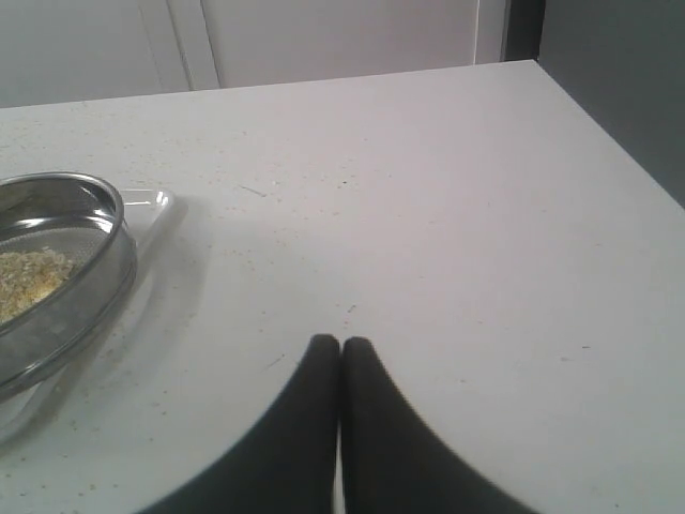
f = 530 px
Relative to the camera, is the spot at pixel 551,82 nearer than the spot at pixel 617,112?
no
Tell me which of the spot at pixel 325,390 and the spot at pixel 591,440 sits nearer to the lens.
the spot at pixel 325,390
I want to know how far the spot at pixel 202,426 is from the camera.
287mm
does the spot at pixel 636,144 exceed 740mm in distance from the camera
no
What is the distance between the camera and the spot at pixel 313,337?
332mm
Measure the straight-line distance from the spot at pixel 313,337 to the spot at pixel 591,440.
162mm
